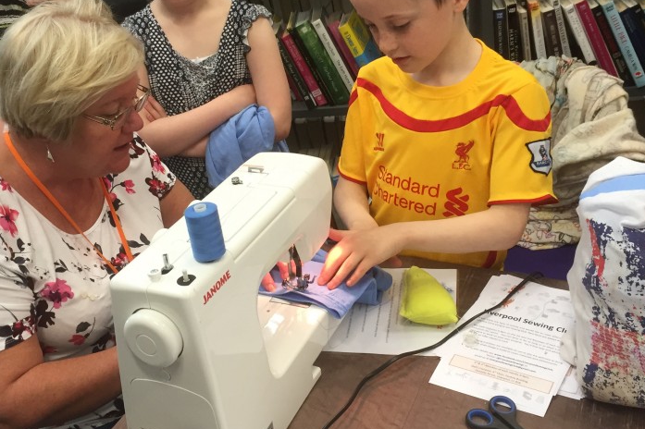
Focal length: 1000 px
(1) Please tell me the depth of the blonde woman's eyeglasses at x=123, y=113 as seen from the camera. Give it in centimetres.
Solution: 142.3 cm
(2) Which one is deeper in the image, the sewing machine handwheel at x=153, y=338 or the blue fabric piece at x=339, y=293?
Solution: the blue fabric piece
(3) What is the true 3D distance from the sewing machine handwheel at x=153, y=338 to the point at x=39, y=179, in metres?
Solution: 0.414 m
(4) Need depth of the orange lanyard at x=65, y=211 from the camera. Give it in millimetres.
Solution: 1494 mm
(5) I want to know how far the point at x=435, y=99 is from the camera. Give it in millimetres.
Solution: 1599 mm
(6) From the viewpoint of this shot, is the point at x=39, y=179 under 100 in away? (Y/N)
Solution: Y
